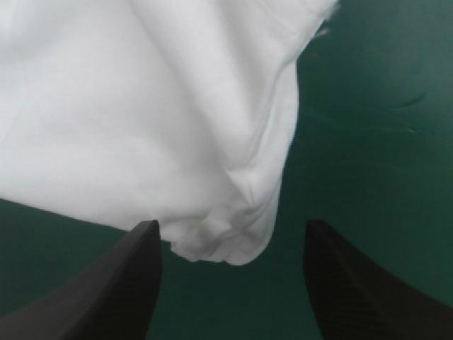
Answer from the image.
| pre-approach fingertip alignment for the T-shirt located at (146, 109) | 3cm to the left, then 4cm up. |
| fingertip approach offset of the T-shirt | 4cm. |
